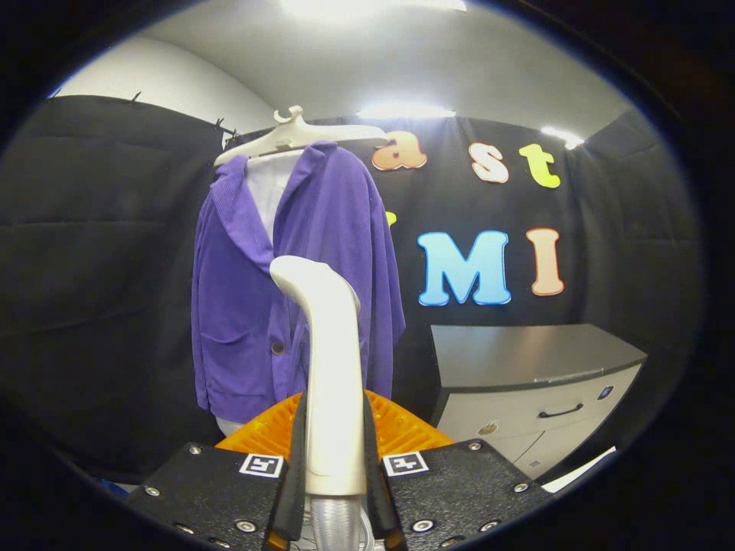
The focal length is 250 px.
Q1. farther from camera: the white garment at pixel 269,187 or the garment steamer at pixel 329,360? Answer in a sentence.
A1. Between the white garment at pixel 269,187 and the garment steamer at pixel 329,360, the one lying at greater depth is the white garment.

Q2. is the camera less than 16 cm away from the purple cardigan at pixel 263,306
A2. no

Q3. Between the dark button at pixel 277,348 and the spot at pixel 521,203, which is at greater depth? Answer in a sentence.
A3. Out of the dark button at pixel 277,348 and the spot at pixel 521,203, the one further from the camera is the spot at pixel 521,203.

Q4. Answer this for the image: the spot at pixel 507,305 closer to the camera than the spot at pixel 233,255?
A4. no

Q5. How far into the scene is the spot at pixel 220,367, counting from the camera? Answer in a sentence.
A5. The distance between the lens and the spot at pixel 220,367 is 38 cm.

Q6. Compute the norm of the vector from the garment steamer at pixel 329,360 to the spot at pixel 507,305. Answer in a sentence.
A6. The garment steamer at pixel 329,360 and the spot at pixel 507,305 are 91 cm apart.

